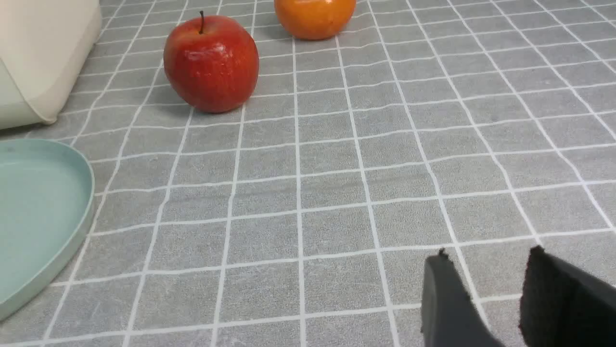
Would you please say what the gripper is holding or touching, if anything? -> Nothing
Ranking the point at column 232, row 187 and the point at column 140, row 326 by distance from the camera, which comes out farther? -> The point at column 232, row 187.
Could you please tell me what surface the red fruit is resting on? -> The red fruit is on a grey tiled surface with light grid lines.
Which is the closer of the two, the plate at column 72, row 240 or the spot at column 43, row 58? -> The plate.
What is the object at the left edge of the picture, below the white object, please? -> A pale green plate or shallow dish
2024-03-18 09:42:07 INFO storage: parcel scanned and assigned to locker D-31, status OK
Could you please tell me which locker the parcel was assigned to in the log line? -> The parcel was assigned to locker D-31.
What depth would a depth sensor at the camera report for the point at column 577, row 121? Give it in cm. Round it. -> 34 cm.
